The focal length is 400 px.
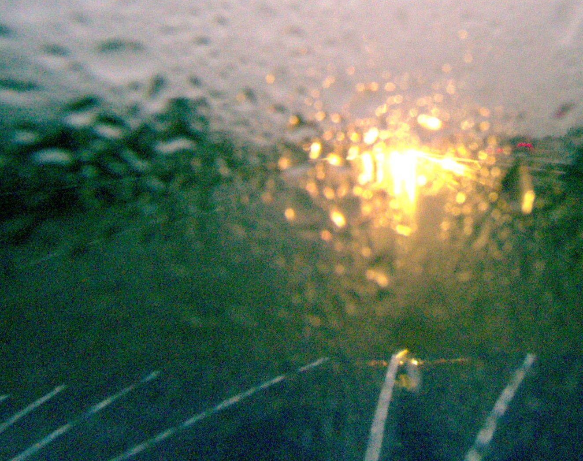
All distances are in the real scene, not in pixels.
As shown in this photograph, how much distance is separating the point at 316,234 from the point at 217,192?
10660 mm

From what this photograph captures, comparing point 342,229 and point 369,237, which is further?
point 342,229

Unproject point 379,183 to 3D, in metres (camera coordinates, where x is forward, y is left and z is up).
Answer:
(3.61, -0.81, 0.42)

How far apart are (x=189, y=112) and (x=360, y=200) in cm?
1361

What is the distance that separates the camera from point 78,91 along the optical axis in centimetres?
3898

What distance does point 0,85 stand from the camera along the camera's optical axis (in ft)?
49.4

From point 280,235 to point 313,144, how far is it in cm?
6951

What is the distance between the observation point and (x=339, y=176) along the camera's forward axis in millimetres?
24440

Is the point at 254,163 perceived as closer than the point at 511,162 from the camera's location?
No

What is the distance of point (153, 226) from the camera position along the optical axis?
10.7 m

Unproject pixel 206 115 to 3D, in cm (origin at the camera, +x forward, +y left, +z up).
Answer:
(2242, 432, 611)

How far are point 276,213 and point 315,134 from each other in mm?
64242

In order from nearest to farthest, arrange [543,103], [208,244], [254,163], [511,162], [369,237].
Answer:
1. [369,237]
2. [208,244]
3. [511,162]
4. [254,163]
5. [543,103]

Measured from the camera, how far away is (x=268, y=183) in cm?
2175

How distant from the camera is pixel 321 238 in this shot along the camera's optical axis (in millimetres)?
7982

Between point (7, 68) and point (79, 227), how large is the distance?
688 centimetres

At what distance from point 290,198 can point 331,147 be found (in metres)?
54.4

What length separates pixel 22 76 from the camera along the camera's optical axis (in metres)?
14.9

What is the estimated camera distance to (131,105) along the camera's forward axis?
136 ft

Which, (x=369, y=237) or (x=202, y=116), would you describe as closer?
(x=369, y=237)

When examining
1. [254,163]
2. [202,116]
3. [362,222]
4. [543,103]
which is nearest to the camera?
[362,222]

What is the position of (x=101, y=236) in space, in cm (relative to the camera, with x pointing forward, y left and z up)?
(999, 382, -2)

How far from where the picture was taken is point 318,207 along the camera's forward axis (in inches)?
469
